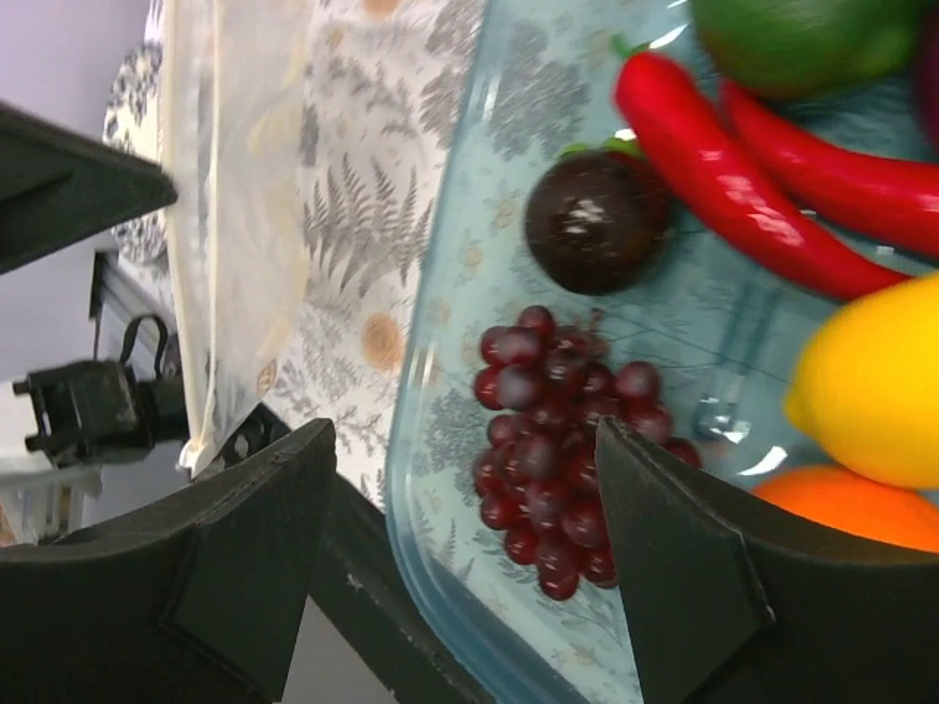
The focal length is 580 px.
Q: Which direction, right or left, do you sweep the red chili at (702, 162) to get it farther from the gripper, as the camera sees it?
A: right
Q: Scanning the gripper left-to-right across the camera view, does it line up with the orange at (832, 497) before or after crossing where it is now?
A: after
Q: If this photo were flipped upside down, would the red chili at (702, 162) appear above the orange at (832, 497)?
A: no
Q: Does the orange at (832, 497) come before or after the image centre in a left-to-right scan?
A: after
